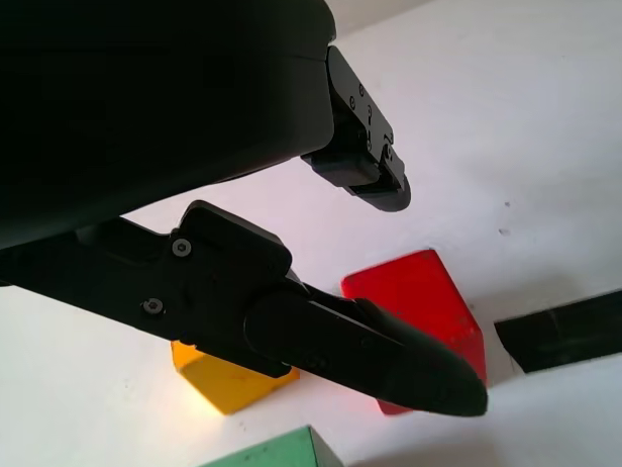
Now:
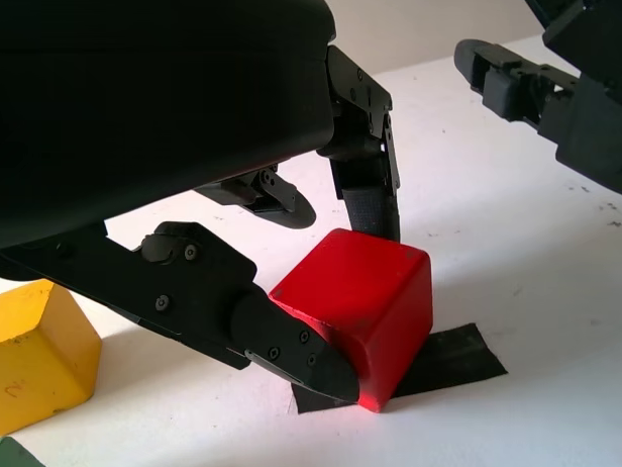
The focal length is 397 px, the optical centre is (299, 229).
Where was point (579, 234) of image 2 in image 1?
out of view
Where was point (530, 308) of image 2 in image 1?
out of view
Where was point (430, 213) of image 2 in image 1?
[591, 173]
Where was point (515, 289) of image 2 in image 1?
out of view
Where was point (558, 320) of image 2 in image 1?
out of view
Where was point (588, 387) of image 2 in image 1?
out of view
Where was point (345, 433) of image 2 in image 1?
[573, 411]
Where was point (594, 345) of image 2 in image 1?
out of view
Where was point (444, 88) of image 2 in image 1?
[560, 11]
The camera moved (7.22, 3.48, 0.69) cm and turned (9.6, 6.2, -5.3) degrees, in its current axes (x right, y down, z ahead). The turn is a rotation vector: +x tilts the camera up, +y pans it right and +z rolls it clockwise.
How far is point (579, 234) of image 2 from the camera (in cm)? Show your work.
Match in image 1: out of view, so can't triangulate
Depth ≈ 22.4 cm
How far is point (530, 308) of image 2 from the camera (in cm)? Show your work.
Match in image 1: out of view, so can't triangulate
Depth ≈ 18.9 cm
